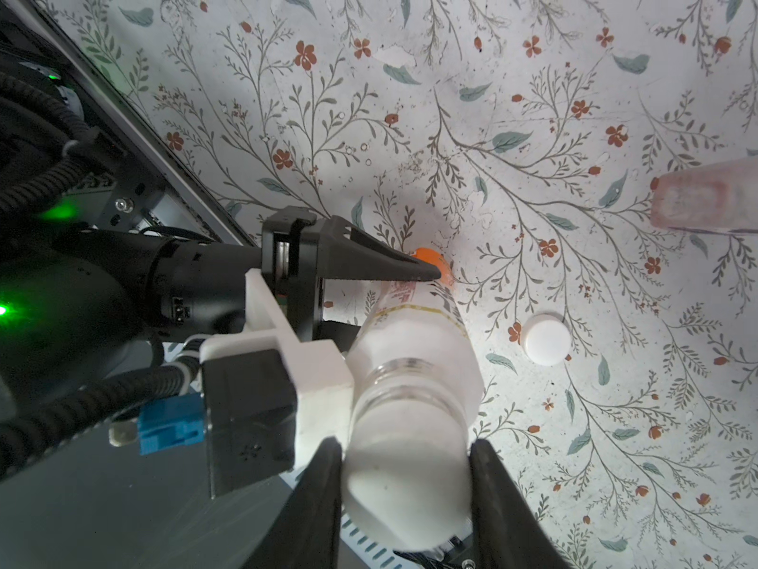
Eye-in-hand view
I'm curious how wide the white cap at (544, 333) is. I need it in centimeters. The white cap at (544, 333) measures 4.3 cm across.
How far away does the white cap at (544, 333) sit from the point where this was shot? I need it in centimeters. The white cap at (544, 333) sits 26.9 cm from the camera.
